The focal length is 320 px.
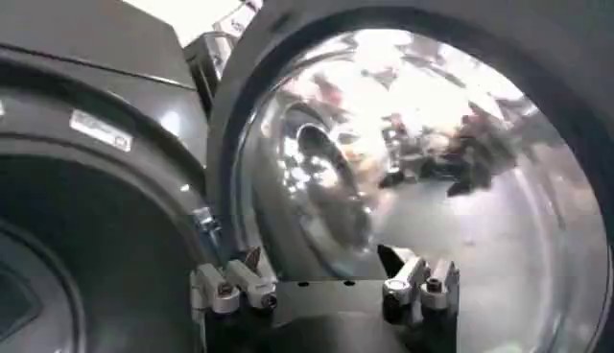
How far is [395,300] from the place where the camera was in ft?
0.428

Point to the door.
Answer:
(413,163)
